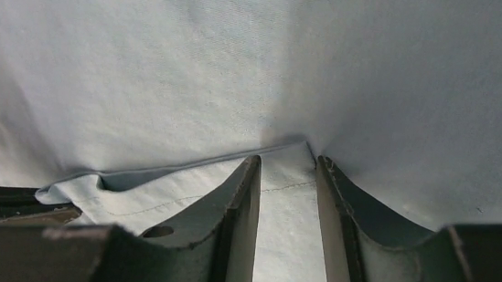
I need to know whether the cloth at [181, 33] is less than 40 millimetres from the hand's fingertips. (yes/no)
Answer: No.
